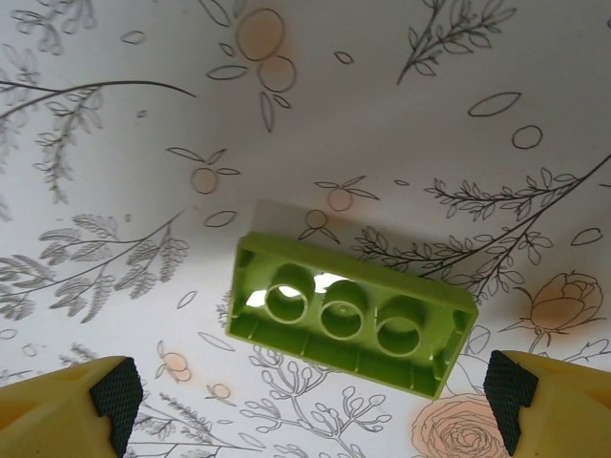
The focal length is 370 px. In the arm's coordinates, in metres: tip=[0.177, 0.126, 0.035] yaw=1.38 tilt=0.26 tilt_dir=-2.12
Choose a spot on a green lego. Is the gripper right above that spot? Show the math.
Green lego: pixel (372, 322)
Going straight down, the gripper lands at: (324, 335)
Offset right in the image ~ 0.013 m
Offset up in the image ~ 0.002 m
Image right, in the arm's axes = (cos(yaw), sin(yaw)) = (cos(1.38), sin(1.38)) = (0.190, 0.982)
Image up, in the arm's axes = (-sin(yaw), cos(yaw)) = (-0.982, 0.190)
Move = offset right * image right + offset up * image up = 0.013 * (0.190, 0.982) + 0.002 * (-0.982, 0.190) = (0.001, 0.013) m
Target = tip + move = (0.177, 0.126) + (0.001, 0.013) = (0.178, 0.139) m
Distance to move = sqrt(0.001**2 + 0.013**2) = 0.013 m
Lined up (within 0.02 m)? 0.013 < 0.02, so yes
